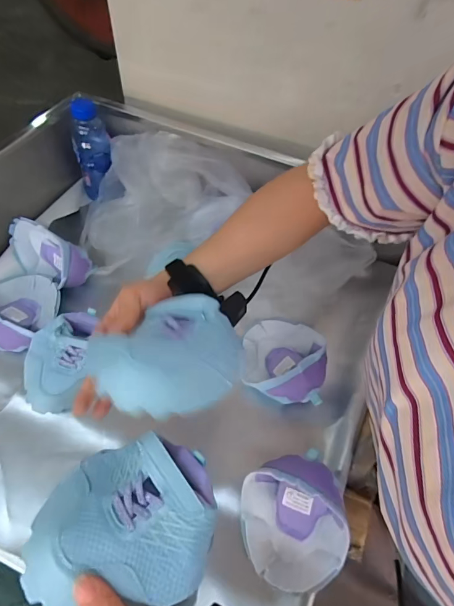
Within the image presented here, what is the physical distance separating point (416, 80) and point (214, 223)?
1.221 ft

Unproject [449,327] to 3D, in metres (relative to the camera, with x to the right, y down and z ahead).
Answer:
(0.144, 0.015, 0.237)

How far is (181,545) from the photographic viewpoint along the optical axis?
11.70 inches

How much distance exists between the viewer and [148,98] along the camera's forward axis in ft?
2.231

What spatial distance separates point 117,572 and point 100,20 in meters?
1.290

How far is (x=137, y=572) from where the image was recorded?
0.284 m

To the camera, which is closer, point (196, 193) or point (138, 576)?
point (138, 576)

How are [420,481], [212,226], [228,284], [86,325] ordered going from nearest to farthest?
[420,481]
[228,284]
[86,325]
[212,226]

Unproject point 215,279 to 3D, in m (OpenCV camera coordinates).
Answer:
(-0.012, -0.027, 0.405)

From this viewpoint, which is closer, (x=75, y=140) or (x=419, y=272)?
(x=419, y=272)

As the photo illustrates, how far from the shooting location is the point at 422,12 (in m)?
0.438

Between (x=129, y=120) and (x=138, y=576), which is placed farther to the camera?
(x=129, y=120)

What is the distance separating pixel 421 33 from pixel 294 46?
0.166 m

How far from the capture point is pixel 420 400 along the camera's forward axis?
0.840 feet

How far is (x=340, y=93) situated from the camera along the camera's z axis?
1.786ft

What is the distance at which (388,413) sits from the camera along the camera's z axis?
0.931 feet

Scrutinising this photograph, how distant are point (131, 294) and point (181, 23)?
521mm

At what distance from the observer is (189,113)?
2.202 feet

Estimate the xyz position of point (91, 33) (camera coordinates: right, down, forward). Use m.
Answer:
(-0.435, -0.864, 1.133)

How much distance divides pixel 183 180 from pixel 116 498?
0.519 meters

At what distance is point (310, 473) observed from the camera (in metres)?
0.459

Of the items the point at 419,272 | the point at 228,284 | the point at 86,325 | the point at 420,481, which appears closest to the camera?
the point at 420,481

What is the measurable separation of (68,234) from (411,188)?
0.709 m
